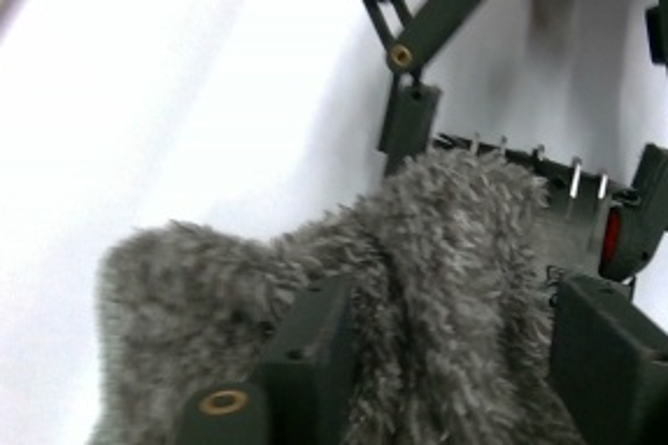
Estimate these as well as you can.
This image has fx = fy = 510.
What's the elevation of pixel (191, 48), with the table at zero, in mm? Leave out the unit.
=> 0
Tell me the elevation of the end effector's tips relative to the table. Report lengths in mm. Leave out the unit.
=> 54
